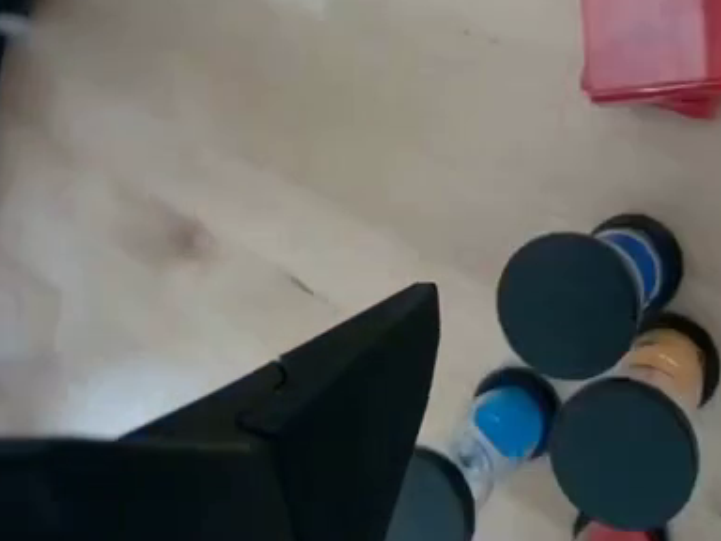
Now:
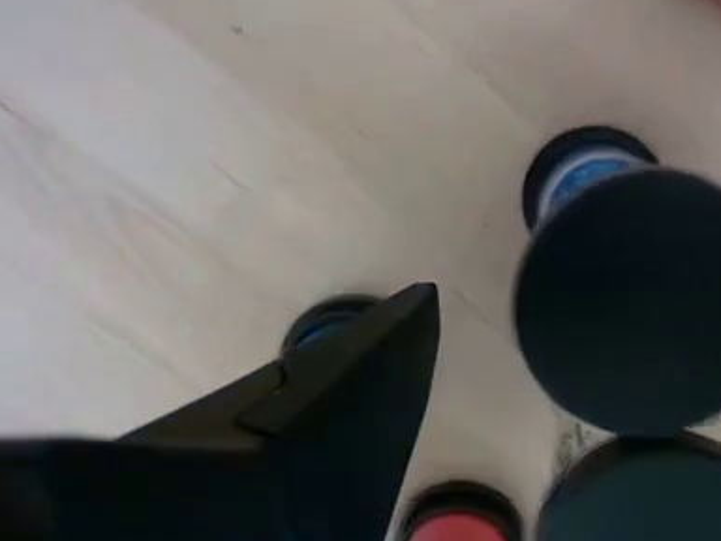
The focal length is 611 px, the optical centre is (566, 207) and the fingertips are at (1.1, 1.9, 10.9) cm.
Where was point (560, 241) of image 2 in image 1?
[510, 277]
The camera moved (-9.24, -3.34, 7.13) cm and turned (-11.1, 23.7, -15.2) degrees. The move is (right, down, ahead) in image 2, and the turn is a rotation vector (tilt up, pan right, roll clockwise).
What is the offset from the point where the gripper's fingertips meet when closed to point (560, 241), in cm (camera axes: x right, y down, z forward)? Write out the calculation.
Match in image 1: (510, 277)
Lens distortion: small
Without the rotation = (510, 277) rotated by (11.1, -23.7, 15.2) degrees = (228, 103)
Disparity in x = 228 - 560 = -332 px
Pixels from centre = 228 - 566 = -338 px
Depth = (focal length × move right - pixels from centre × move ahead) / disparity = (611 × (-9.24) - (-338) × 7.13) / (-332) = (-5645.64 - (-2409.94)) / (-332) = -3235.7 / (-332) = 9.7 cm
Right of the camera = (x - centre x) × depth / focal length = (560 - 566) × 9.7 / 611 = -0.1 cm
Down from the camera = (y - centre y) × depth / focal length = (241 - 207) × 9.7 / 611 = 0.5 cm
Offset = (right, down, depth) - fingertips = (-0.1, 0.5, 9.7) - (1.1, 1.9, 10.9) = (-1.2, -1.4, -1.2) cm
Would closing now pinch that exact spot? maybe
